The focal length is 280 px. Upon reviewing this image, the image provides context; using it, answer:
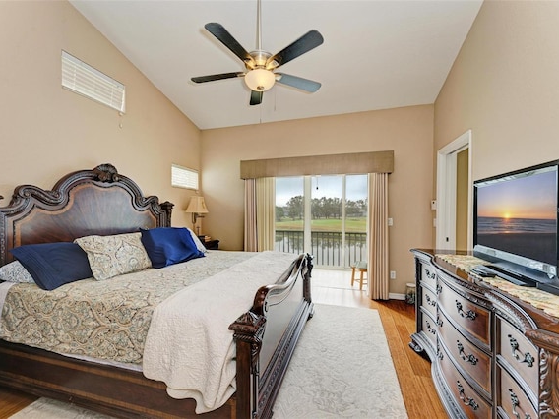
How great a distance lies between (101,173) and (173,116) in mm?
1767

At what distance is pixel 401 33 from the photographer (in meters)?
2.97

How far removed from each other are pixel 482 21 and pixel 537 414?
303cm

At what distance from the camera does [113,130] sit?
341 centimetres

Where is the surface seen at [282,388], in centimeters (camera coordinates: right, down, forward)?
(2, 139, 221)

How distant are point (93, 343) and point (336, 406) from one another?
1701mm

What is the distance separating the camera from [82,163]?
306 cm

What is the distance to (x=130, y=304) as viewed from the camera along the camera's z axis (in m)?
1.79

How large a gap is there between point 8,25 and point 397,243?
4.97m

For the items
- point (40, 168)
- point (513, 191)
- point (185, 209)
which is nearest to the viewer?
point (513, 191)

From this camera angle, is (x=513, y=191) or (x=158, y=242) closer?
(x=513, y=191)

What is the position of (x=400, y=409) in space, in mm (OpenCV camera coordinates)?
(841, 1401, 2009)

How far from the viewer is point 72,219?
2.83 metres

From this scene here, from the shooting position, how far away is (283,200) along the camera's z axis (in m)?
5.14

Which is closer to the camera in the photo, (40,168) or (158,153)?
(40,168)

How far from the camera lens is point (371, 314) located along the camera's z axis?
3645mm

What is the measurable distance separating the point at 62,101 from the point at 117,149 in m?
0.75

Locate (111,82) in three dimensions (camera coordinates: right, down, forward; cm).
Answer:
(-202, -153, 337)

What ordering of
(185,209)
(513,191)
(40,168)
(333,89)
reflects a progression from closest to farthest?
(513,191) < (40,168) < (333,89) < (185,209)

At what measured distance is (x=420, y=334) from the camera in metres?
2.74

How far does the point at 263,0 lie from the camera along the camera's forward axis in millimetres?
2648

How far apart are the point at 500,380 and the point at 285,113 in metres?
4.01

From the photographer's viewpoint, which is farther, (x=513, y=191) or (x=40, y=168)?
(x=40, y=168)
